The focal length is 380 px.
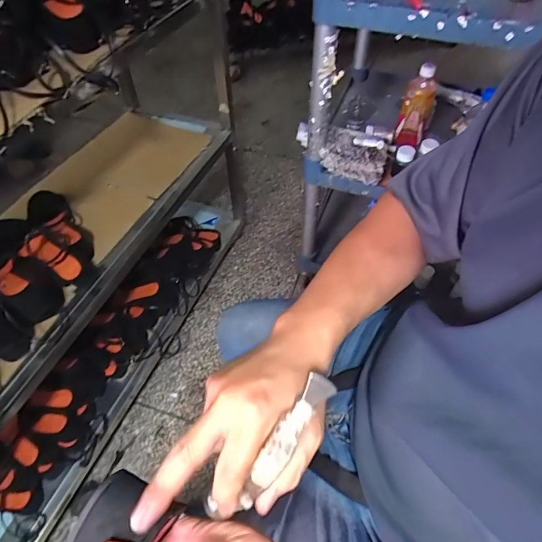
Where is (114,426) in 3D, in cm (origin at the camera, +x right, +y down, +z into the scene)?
(-42.4, 42.1, 104.4)

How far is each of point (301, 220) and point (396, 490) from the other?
3.985ft

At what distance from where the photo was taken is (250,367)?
1.013ft

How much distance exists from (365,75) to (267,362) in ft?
3.581

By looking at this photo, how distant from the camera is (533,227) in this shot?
256 mm

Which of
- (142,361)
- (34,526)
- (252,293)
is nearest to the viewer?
(34,526)

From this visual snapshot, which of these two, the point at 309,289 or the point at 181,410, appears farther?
the point at 181,410

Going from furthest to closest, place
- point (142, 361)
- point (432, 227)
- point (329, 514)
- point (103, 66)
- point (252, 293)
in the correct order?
point (252, 293) > point (142, 361) > point (103, 66) > point (329, 514) > point (432, 227)

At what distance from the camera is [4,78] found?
19.08 inches

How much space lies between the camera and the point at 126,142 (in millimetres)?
1040

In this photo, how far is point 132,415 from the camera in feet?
3.481

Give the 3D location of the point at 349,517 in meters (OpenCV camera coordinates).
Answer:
(0.085, 0.269, 0.419)

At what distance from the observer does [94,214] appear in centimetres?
86.9

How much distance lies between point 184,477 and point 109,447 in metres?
0.905

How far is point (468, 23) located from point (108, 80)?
1.762ft

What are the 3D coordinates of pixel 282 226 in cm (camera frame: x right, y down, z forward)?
(4.4, -17.1, 147.3)

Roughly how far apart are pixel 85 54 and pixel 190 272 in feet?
2.099

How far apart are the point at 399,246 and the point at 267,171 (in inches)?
52.39

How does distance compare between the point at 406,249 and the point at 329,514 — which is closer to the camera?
the point at 406,249

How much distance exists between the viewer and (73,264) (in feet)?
2.294

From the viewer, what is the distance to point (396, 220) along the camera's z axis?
0.396 meters

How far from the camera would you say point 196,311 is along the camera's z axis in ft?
4.136
